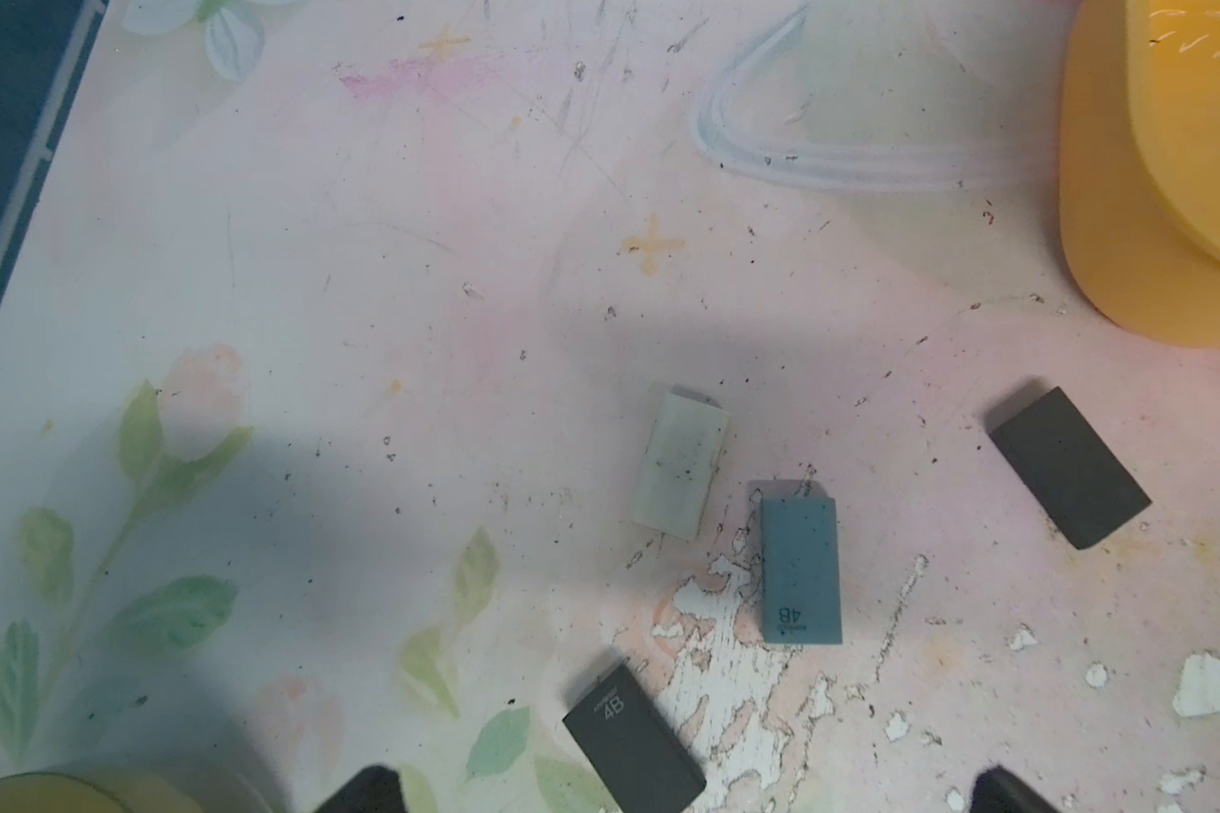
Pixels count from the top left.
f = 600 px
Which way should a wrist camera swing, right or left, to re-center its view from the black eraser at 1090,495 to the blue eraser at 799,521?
Left
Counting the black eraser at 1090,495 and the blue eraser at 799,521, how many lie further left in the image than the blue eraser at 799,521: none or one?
None
